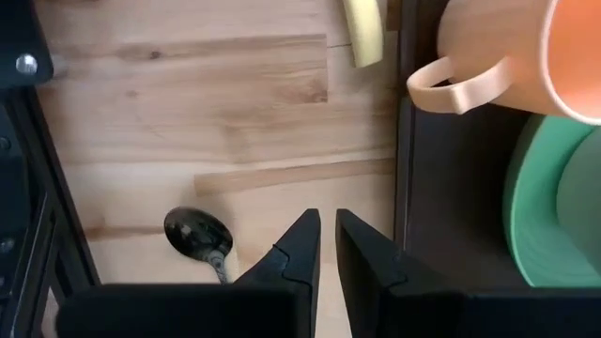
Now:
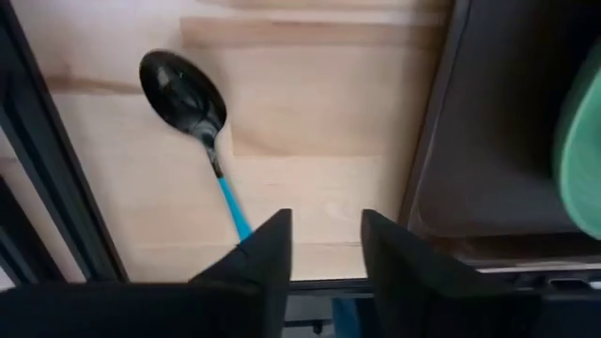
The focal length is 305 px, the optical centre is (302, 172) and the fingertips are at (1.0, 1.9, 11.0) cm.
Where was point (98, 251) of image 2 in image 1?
out of view
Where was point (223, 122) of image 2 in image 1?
[230, 248]
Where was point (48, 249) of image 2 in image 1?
out of view
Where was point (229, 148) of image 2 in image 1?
[235, 265]
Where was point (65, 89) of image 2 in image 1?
[99, 237]
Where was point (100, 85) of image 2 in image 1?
[127, 230]
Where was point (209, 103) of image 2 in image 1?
[222, 240]
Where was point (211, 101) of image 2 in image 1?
[223, 238]
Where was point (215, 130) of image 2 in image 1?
[223, 255]
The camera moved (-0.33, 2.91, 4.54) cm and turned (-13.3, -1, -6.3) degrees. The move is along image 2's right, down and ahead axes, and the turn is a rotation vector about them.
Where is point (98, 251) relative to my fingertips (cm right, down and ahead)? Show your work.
Match in image 1: out of view, so can't triangulate
Depth ≈ 24.6 cm
Right of the camera ≈ -16.7 cm
Down from the camera ≈ 6.5 cm
From the fingertips = (right, down, depth) − fingertips = (-16.7, 6.5, 24.6) − (1.0, 1.9, 11.0) = (-17.7, 4.6, 13.6) cm
Between the fingers? no
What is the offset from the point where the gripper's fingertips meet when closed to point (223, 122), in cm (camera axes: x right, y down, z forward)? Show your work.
Match in image 1: (230, 248)
Lens distortion: small
Without the rotation = (230, 248) rotated by (13.3, 1, 6.3) degrees = (234, 168)
Parallax in y = 168 − 122 = 46 px
Pixels from centre = 168 − 172 = -4 px
Depth = (focal length × move down − pixels from centre × move ahead) ÷ parallax = (305 × 2.91 − (-4) × 4.54) ÷ 46 = (887.55 − (-18.16)) ÷ 46 = 905.71 ÷ 46 = 19.7 cm
Right of the camera = (x − centre x) × depth ÷ focal length = (223 − 302) × 19.7 ÷ 305 = -5.1 cm
Down from the camera = (y − centre y) × depth ÷ focal length = (122 − 172) × 19.7 ÷ 305 = -3.2 cm
From the fingertips = (right, down, depth) − fingertips = (-5.1, -3.2, 19.7) − (1.0, 1.9, 11.0) = (-6.1, -5.1, 8.7) cm
Between the fingers? no
